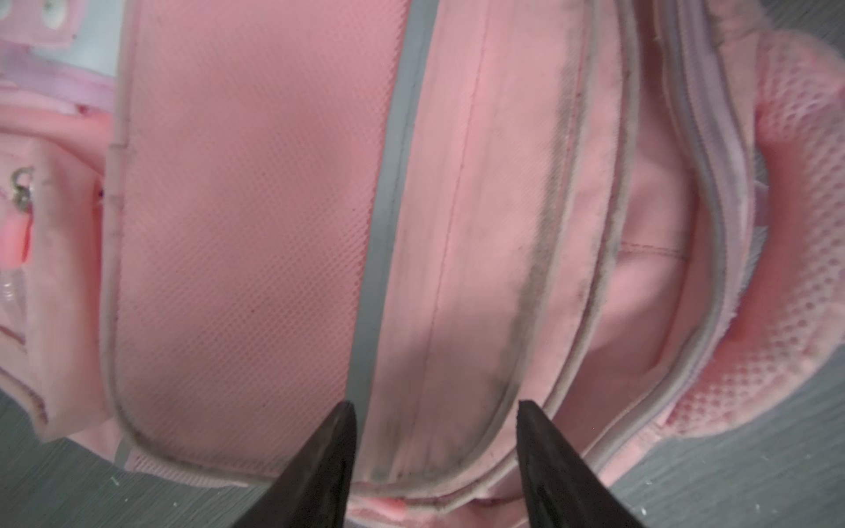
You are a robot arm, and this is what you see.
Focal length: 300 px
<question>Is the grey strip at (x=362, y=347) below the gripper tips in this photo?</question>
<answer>no</answer>
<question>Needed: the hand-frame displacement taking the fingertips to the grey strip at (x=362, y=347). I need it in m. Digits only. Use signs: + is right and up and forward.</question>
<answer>-0.026, +0.005, +0.027</answer>
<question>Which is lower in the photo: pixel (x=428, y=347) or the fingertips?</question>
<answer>the fingertips</answer>
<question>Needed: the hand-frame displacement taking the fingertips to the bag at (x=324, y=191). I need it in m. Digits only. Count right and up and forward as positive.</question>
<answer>-0.038, +0.058, +0.047</answer>
